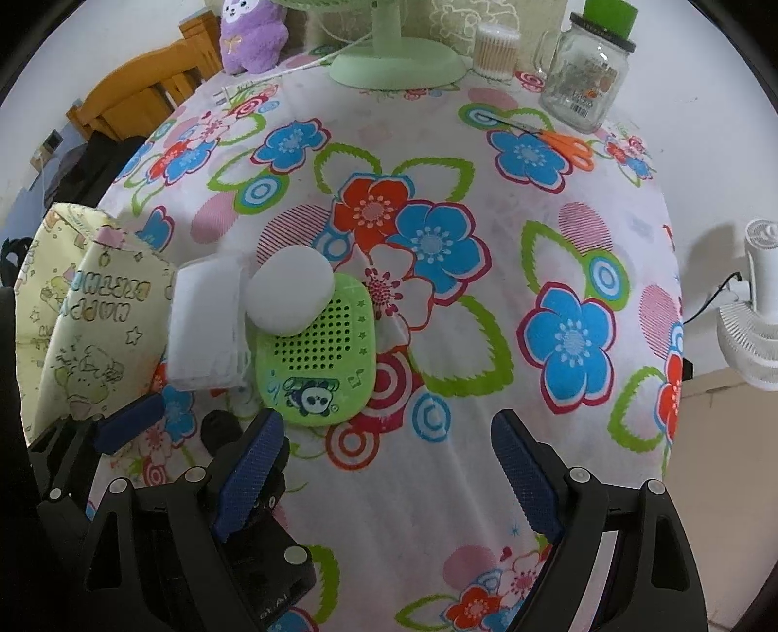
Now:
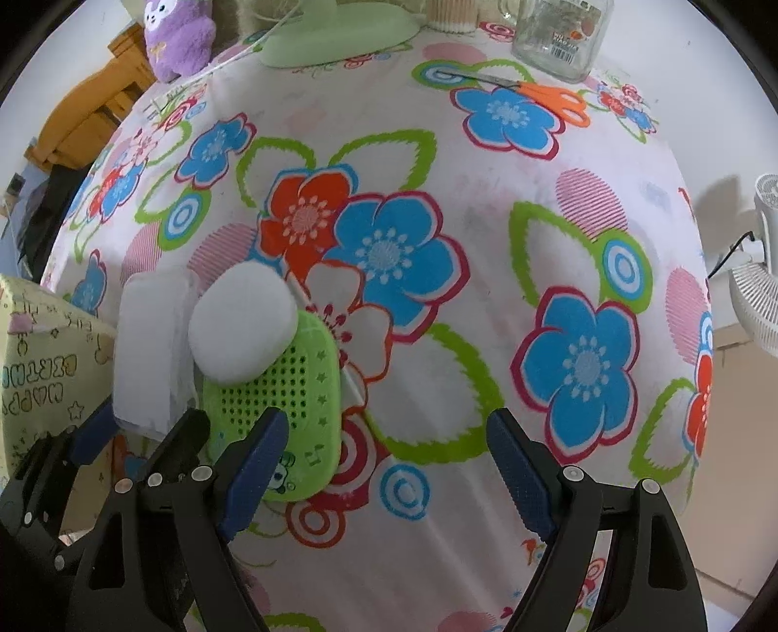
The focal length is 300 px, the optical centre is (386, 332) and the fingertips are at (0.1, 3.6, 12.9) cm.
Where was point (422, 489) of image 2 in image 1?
[445, 416]
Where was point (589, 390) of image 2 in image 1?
[574, 358]
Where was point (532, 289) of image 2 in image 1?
[535, 281]
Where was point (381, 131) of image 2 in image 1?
[433, 155]
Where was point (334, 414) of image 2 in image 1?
[372, 347]
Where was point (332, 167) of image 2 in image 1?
[395, 176]
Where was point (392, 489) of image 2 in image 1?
[422, 413]
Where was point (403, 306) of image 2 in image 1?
[442, 280]
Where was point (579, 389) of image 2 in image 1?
[567, 356]
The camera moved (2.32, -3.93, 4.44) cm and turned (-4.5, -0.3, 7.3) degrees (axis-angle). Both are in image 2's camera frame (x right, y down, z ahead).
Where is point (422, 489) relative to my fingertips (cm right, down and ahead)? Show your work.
Same point in image 1: (445, 416)
Lens distortion: too large to triangulate
Depth ≈ 11.9 cm
Right of the camera ≈ 1.6 cm
Down from the camera ≈ 6.9 cm
From the fingertips = (right, down, depth) - fingertips = (1.6, 6.9, 11.9) - (0.1, 3.6, 12.9) = (1.5, 3.3, -1.0) cm
Is that point where the fingertips would close? no
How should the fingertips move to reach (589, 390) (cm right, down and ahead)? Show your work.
Same point in image 1: (574, 358)
Lens distortion: too large to triangulate
Depth ≈ 11.9 cm
Right of the camera ≈ 9.8 cm
Down from the camera ≈ 2.8 cm
From the fingertips = (right, down, depth) - fingertips = (9.8, 2.8, 11.9) - (0.1, 3.6, 12.9) = (9.7, -0.8, -1.0) cm
Is that point where the fingertips would close? no
